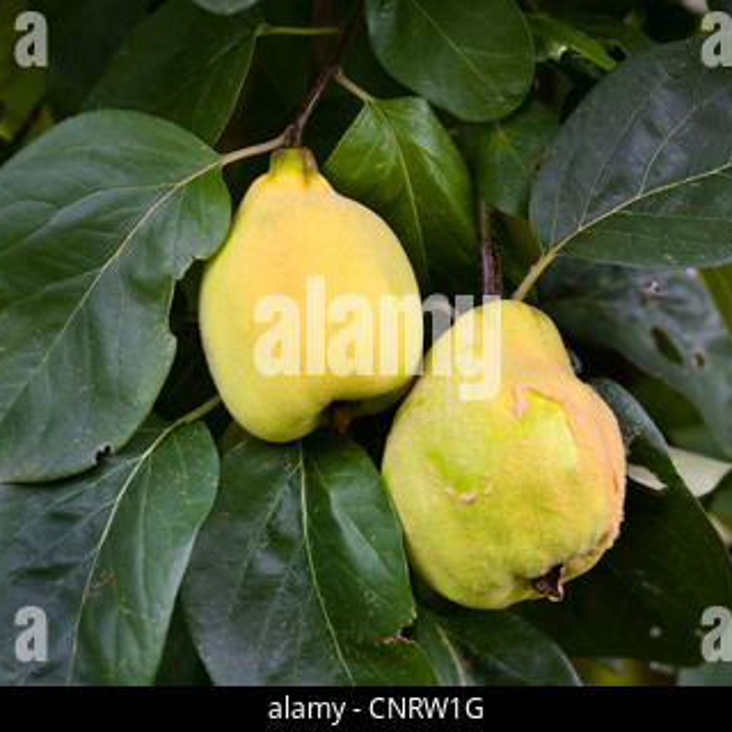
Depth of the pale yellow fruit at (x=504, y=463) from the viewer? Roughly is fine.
The range from the camera to the pale yellow fruit at (x=504, y=463) is 21 inches.
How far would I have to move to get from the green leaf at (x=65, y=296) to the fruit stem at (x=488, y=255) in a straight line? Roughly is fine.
A string stretched from the green leaf at (x=65, y=296) to the fruit stem at (x=488, y=255) would measure 6 inches.
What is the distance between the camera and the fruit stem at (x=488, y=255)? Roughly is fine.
The camera depth at the fruit stem at (x=488, y=255) is 24 inches.
